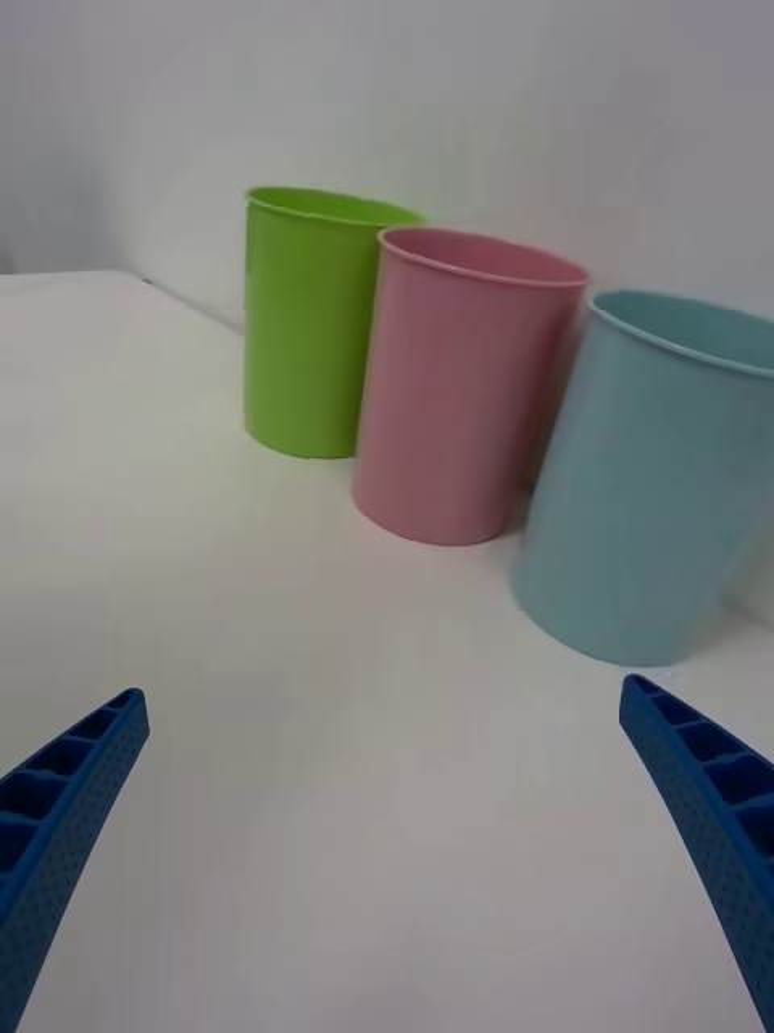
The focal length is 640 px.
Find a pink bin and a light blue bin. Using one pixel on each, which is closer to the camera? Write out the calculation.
Pink bin: pixel (460, 357), depth ≈ 44.5 cm
Light blue bin: pixel (660, 457), depth ≈ 36.5 cm
Comparison: 36.5 < 44.5
Closer to the camera: light blue bin
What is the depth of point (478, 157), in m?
0.559
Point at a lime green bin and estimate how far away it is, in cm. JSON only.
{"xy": [310, 288], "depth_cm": 53.3}
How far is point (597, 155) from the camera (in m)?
0.489
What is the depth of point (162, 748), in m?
0.339
